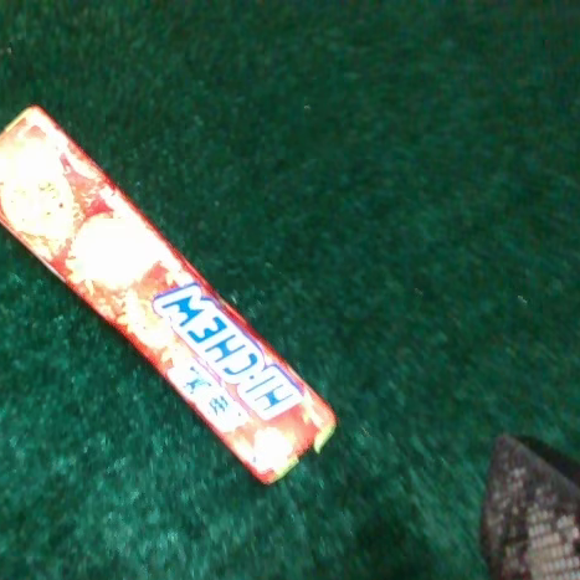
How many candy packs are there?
There is one candy pack.
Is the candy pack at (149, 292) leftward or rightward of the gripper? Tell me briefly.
Hmm, left.
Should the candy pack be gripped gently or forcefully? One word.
Gently
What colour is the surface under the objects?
The surface is dark green.
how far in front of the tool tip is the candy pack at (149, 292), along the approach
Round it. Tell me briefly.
Still 0.10 metres.
